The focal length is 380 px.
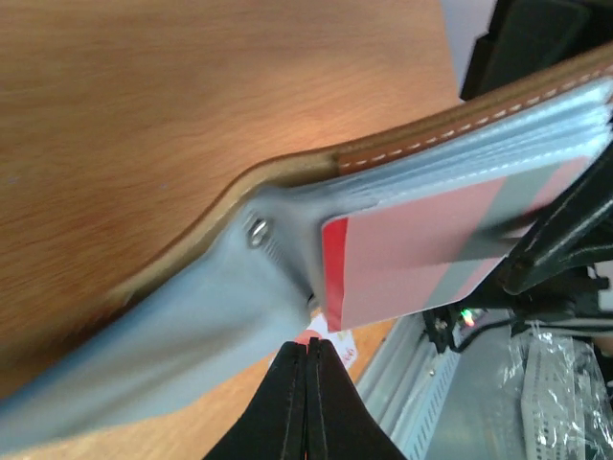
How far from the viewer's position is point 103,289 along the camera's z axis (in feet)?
0.47

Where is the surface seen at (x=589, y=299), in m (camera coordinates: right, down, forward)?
(0.269, 0.068, 0.350)

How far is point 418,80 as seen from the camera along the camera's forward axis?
458mm

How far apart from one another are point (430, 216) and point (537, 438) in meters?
0.79

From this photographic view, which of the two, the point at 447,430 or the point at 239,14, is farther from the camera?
the point at 447,430

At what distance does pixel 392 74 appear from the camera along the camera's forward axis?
1.289ft

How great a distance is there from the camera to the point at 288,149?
24.2cm

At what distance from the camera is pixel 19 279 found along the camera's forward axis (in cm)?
12.3

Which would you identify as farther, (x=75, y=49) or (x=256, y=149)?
(x=256, y=149)

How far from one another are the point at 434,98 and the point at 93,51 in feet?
1.47

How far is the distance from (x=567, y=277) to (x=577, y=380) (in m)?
0.50

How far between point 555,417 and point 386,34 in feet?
2.23

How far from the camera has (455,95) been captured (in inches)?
23.35

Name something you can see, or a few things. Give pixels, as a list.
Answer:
- red credit card (413,258)

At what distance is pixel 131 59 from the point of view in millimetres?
162

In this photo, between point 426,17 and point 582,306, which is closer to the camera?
point 582,306

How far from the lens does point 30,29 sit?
0.435ft

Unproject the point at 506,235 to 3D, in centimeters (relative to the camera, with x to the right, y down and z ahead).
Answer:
(5.5, 0.2, 10.2)
